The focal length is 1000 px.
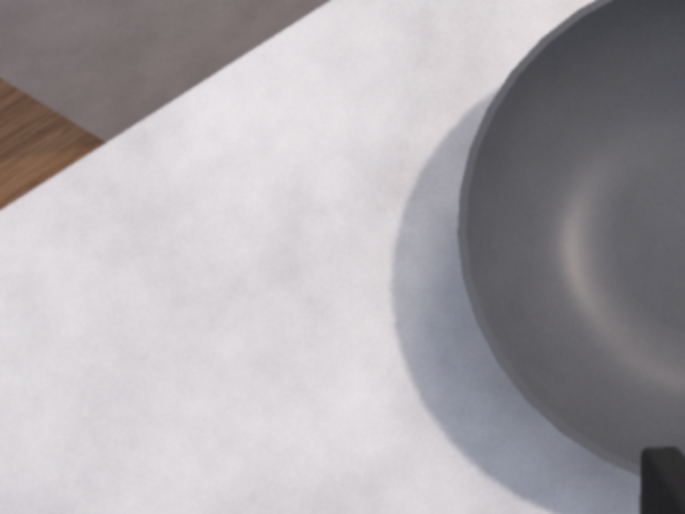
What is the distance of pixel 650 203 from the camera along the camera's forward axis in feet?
1.181

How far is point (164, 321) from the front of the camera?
403 mm

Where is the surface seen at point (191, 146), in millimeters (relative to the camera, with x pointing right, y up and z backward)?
(-62, 46, -413)

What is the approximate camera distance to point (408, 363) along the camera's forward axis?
375 millimetres

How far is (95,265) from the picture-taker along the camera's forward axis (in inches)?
16.32

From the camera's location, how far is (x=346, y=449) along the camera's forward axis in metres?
0.375

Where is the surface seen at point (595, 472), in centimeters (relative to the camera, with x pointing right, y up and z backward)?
(9.0, -7.6, -35.2)

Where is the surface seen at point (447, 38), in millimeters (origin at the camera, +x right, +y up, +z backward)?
(41, 86, -394)

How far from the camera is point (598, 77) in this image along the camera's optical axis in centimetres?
35.8

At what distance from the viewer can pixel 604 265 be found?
0.360 metres

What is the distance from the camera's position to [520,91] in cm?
34.7

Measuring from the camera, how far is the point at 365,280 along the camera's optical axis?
1.263 feet

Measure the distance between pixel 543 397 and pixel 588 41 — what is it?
125 millimetres
